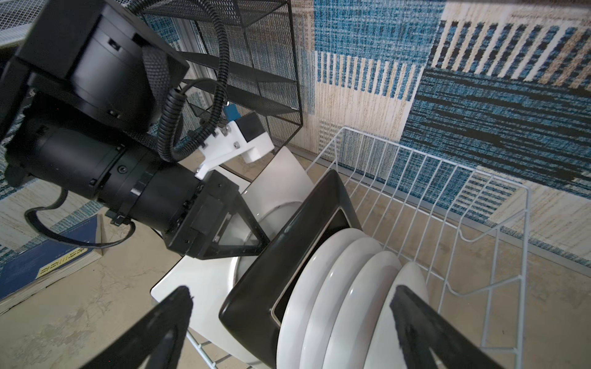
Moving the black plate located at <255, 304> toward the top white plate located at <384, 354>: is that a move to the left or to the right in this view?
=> Right.
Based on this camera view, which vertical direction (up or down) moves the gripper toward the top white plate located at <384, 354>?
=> Down.
